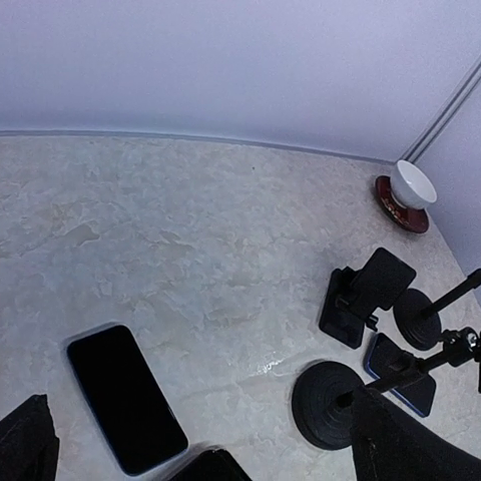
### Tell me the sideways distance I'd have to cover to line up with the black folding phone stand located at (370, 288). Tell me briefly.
Looks like 0.219 m right.

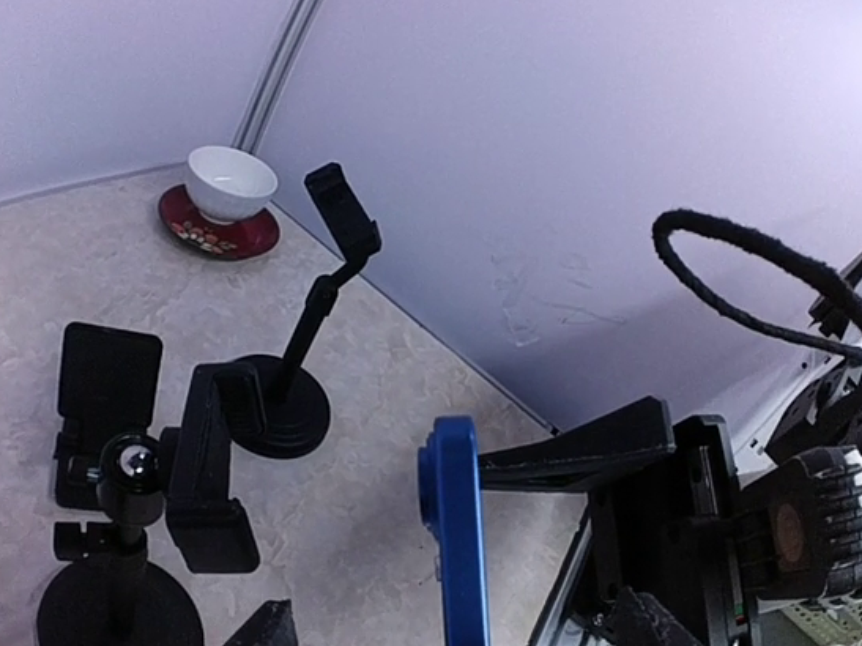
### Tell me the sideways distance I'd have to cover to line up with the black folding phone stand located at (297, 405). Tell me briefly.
Looks like 0.140 m left.

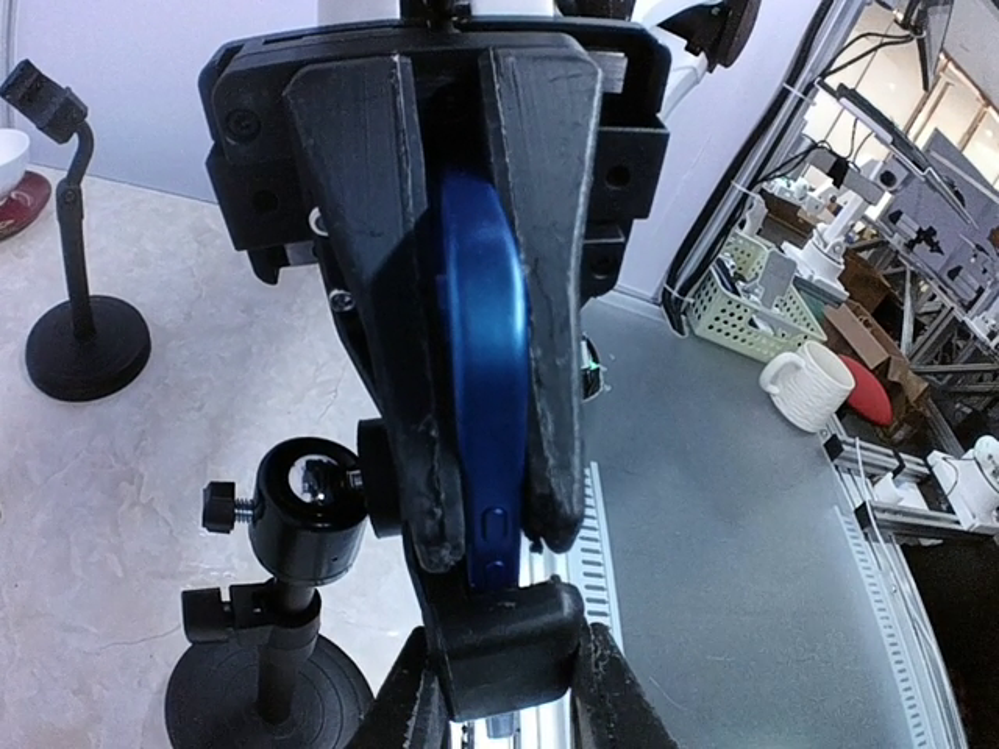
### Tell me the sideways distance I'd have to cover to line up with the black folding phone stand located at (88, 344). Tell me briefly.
Looks like 0.327 m left.

